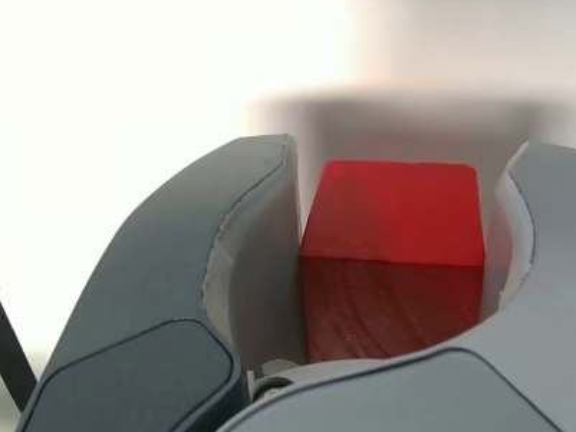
<question>farther from camera: point (410, 95) or point (329, 282)?</question>
<answer>point (410, 95)</answer>
<question>For this image, is point (550, 182) less than 6 inches away from the camera?</question>
<answer>Yes.</answer>
<question>Depth of point (158, 343) from the viewer, in inches? Leave out the unit.</question>
<answer>2.9</answer>
<question>Compare the depth of point (49, 241) and point (387, 396). Which is farther?</question>
<answer>point (49, 241)</answer>
<question>How far is it from point (410, 95) over to point (158, 343), in inches? Leave out the unit.</question>
<answer>4.5</answer>
<question>What's the depth of point (415, 269) in this frame, in inches? Leave out the unit.</question>
<answer>4.5</answer>
<question>What's the spatial distance between point (387, 396) and point (415, 269), in inches? Leave out the unit.</question>
<answer>2.3</answer>
